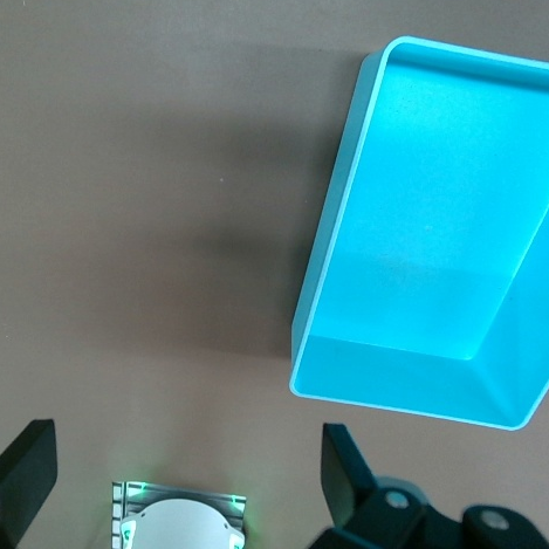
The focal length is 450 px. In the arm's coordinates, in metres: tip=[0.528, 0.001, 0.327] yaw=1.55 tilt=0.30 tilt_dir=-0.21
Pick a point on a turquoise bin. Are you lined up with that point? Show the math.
Turquoise bin: pixel (447, 297)
Spot straight below the gripper: (227, 198)
Gap right in the image ≈ 0.243 m
Gap up in the image ≈ -0.110 m
Image right, in the arm's axes = (cos(yaw), sin(yaw)) = (cos(1.55), sin(1.55)) = (0.021, 1.000)
Image up, in the arm's axes = (-sin(yaw), cos(yaw)) = (-1.000, 0.021)
Move = gap right × image right + gap up × image up = 0.243 × (0.021, 1.000) + (-0.110) × (-1.000, 0.021) = (0.115, 0.241) m
New position = tip + move = (0.528, 0.001) + (0.115, 0.241) = (0.643, 0.242) m
Distance to move = √(0.115² + 0.241²) = 0.267 m
Lined up (within 0.02 m)? 0.267 ≥ 0.02, so no
